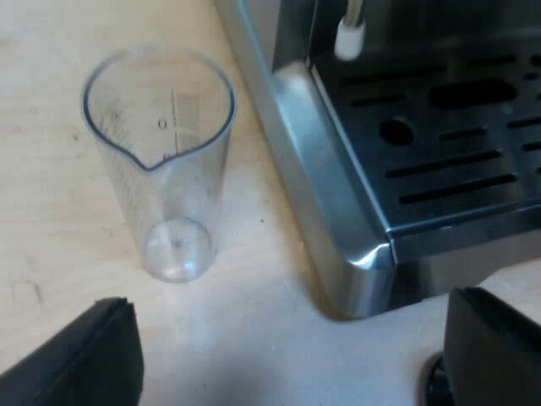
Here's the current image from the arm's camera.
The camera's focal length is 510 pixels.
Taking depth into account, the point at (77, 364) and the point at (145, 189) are 11 cm apart.
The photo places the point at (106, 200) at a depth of 29 cm.
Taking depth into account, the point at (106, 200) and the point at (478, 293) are 23 cm apart.
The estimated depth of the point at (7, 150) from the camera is 29 cm.
